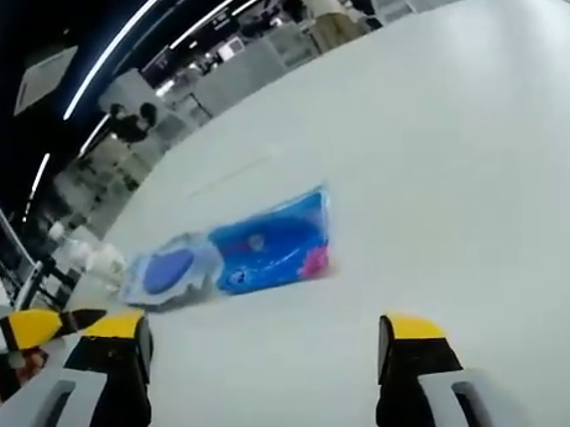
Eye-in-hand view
Would you say the blue packet at (x=275, y=248) is wider than 58 mm? Answer yes or no.
Yes.
I want to know how far the blue packet at (x=275, y=248) is from the camera. Give it in mm.
I'd say 257 mm.
